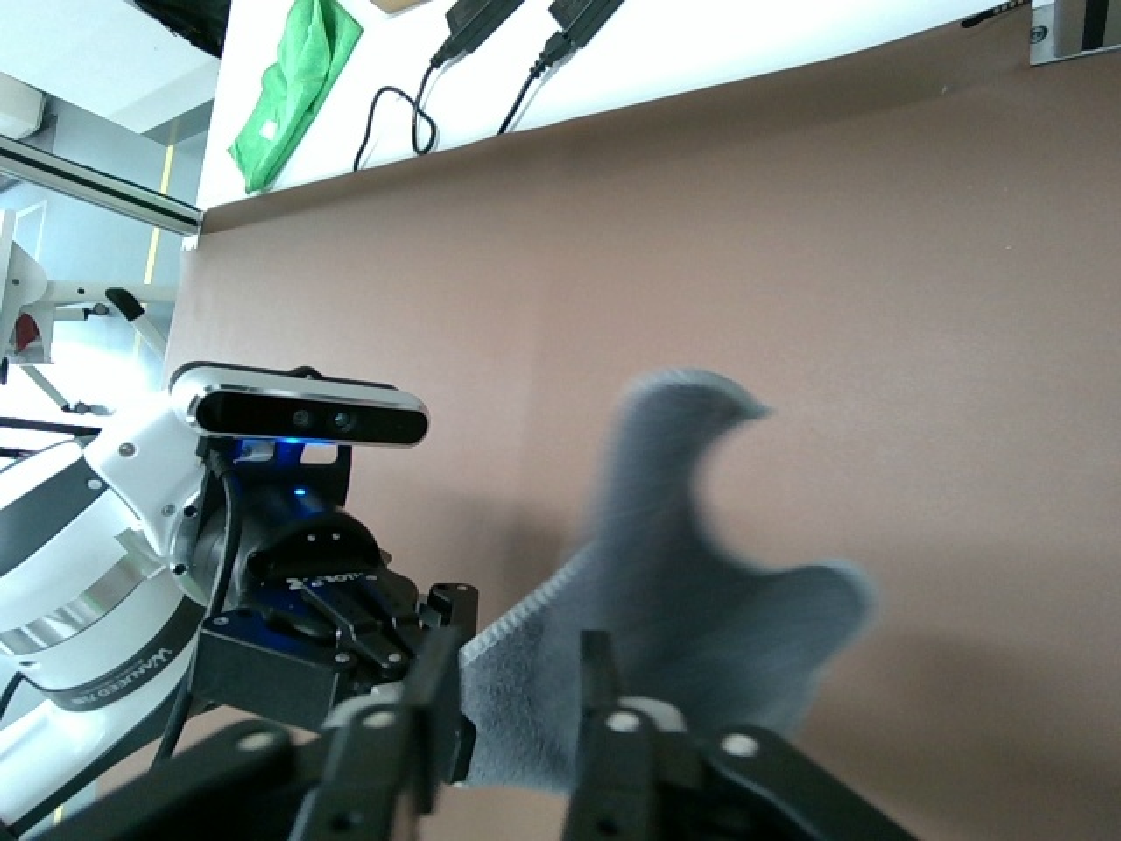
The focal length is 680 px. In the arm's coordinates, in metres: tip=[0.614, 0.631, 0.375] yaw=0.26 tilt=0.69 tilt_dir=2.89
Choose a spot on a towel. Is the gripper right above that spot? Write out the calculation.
Towel: pixel (701, 580)
Where the gripper would land: (635, 644)
Gap right in the image ≈ 0.021 m
Gap up in the image ≈ 0.019 m
Image right, in the arm's axes = (cos(yaw), sin(yaw)) = (cos(0.26), sin(0.26)) = (0.966, 0.257)
Image up, in the arm's axes = (-sin(yaw), cos(yaw)) = (-0.257, 0.966)
Move = gap right × image right + gap up × image up = 0.021 × (0.966, 0.257) + 0.019 × (-0.257, 0.966) = (0.015, 0.024) m
Target = tip + move = (0.614, 0.631) + (0.015, 0.024) = (0.629, 0.655) m
Length of the move = √(0.015² + 0.024²) = 0.028 m
Lined up (within 0.02 m)? 0.028 ≥ 0.02, so no
